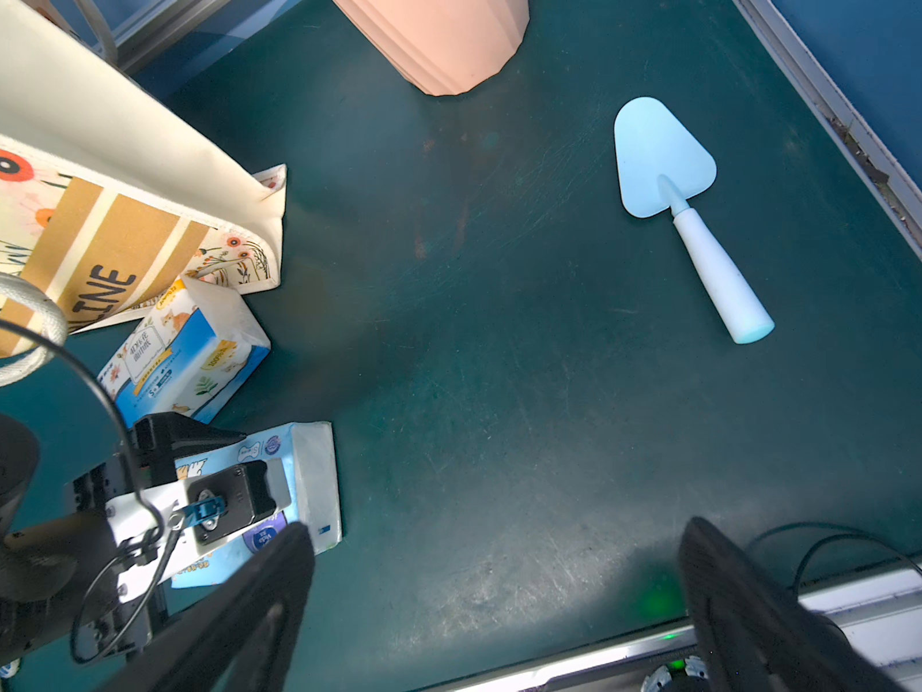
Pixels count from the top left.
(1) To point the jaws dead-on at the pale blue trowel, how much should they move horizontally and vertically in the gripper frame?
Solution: right by 14.4 cm; up by 5.5 cm
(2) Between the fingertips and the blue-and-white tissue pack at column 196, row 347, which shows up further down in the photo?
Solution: the fingertips
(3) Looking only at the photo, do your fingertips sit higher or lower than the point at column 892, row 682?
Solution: higher
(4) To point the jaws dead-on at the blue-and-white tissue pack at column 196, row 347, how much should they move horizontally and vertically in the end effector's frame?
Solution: left by 26.8 cm; down by 8.5 cm
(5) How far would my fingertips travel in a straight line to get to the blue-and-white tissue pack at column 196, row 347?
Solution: 37.1 cm
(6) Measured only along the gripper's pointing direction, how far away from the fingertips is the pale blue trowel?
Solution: 28.0 cm
